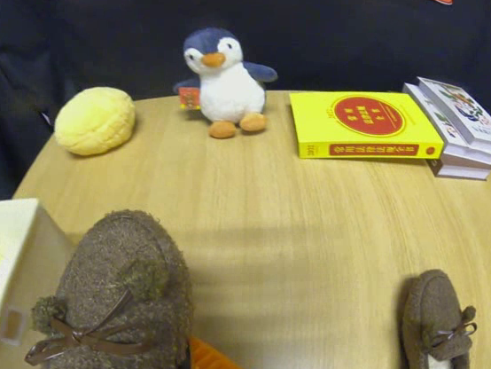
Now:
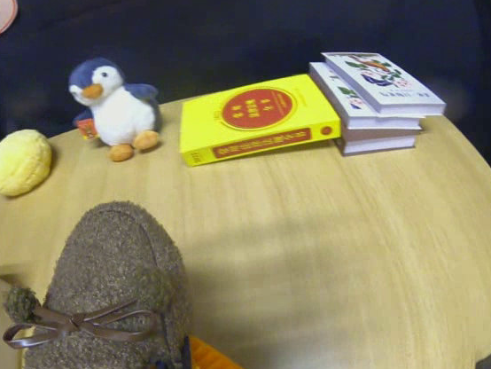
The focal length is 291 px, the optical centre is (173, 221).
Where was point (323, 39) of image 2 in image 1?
[415, 63]
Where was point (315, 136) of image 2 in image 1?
[420, 153]
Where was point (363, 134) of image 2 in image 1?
[453, 160]
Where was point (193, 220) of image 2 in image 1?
[310, 212]
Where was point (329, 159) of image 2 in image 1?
[425, 176]
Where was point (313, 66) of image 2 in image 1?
[408, 87]
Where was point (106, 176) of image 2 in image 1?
[205, 151]
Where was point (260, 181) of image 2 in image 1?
[370, 185]
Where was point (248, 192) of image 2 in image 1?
[361, 194]
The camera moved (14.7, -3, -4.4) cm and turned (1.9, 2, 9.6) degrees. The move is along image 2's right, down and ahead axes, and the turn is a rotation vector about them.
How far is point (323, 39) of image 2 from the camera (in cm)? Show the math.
In image 1: (415, 63)
Lens distortion: too large to triangulate
Depth ≈ 48.4 cm
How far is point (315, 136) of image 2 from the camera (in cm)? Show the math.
In image 1: (420, 153)
Lens distortion: too large to triangulate
Depth ≈ 41.0 cm
